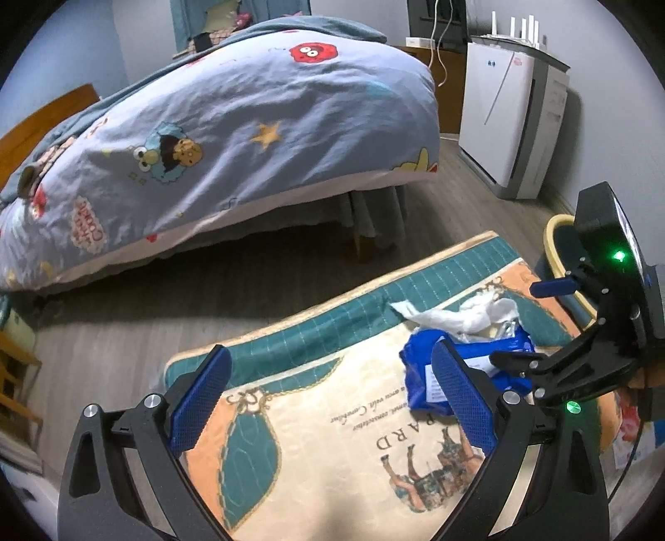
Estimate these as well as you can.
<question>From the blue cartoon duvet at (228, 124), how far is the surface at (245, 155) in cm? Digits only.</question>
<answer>6.4</answer>
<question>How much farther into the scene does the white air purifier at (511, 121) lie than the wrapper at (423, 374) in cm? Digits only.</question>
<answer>37.7</answer>
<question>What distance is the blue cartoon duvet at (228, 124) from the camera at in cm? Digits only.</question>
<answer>34.0</answer>
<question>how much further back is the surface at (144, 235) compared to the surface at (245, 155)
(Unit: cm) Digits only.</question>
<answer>7.4</answer>
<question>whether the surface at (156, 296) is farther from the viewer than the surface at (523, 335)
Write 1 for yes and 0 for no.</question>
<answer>1</answer>
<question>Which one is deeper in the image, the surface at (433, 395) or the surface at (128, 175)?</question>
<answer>surface at (128, 175)</answer>
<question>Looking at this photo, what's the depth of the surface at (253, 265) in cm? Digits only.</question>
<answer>67.5</answer>
